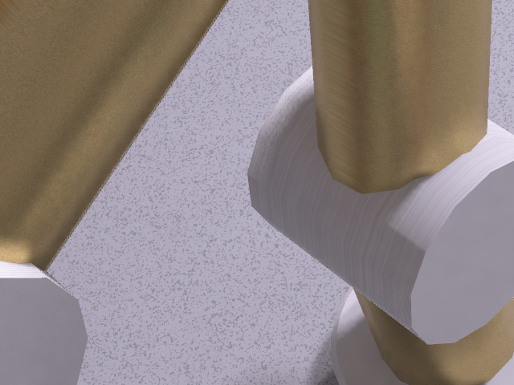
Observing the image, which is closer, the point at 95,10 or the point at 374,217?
the point at 95,10

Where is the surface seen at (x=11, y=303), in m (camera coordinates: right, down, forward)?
(-0.089, 0.040, 0.548)

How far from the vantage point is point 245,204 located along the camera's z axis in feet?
3.14

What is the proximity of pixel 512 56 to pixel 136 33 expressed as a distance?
49.0 centimetres

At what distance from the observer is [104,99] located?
533mm

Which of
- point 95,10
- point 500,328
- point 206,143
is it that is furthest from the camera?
point 206,143

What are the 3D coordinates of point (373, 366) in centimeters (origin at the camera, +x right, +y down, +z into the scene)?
(6.4, 9.4, 82.5)

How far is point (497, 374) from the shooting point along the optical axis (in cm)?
80.2

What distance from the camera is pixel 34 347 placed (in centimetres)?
57.0

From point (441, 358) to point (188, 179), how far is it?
26.6cm

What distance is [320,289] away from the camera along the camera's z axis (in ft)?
2.97

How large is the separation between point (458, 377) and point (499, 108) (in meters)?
0.22

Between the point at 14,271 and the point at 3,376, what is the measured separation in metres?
0.04

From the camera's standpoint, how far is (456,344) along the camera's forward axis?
764 millimetres

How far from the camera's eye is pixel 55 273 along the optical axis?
96.5cm

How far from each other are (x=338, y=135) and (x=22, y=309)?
17.6cm

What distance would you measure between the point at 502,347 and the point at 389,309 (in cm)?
12.9

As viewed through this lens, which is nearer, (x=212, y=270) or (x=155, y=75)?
(x=155, y=75)

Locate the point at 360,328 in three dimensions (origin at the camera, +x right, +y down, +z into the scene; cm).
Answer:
(5.7, 7.5, 84.1)

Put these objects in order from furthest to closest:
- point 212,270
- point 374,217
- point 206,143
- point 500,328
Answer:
point 206,143 > point 212,270 > point 500,328 > point 374,217

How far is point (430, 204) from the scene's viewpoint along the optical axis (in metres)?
0.66

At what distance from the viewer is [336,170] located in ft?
2.23
